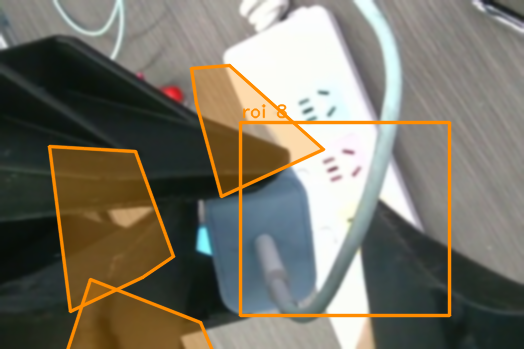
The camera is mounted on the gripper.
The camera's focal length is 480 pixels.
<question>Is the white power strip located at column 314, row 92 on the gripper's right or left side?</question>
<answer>right</answer>
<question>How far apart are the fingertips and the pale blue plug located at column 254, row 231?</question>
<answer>29 mm</answer>
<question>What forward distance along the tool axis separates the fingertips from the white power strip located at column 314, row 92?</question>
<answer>145 mm</answer>
